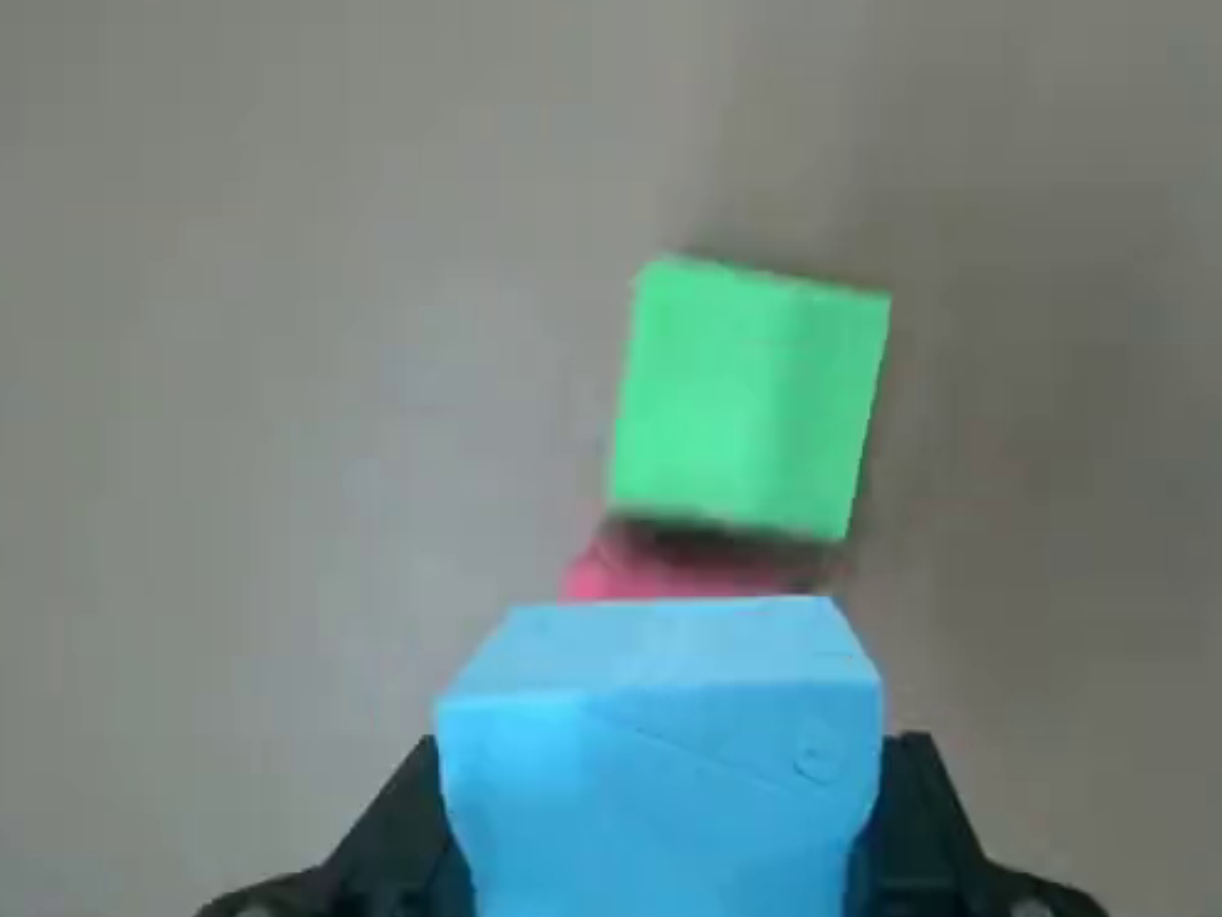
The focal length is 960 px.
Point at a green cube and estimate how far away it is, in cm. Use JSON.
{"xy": [747, 390], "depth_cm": 23.5}
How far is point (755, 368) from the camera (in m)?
0.235
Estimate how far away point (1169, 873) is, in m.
0.317
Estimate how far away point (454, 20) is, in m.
0.273
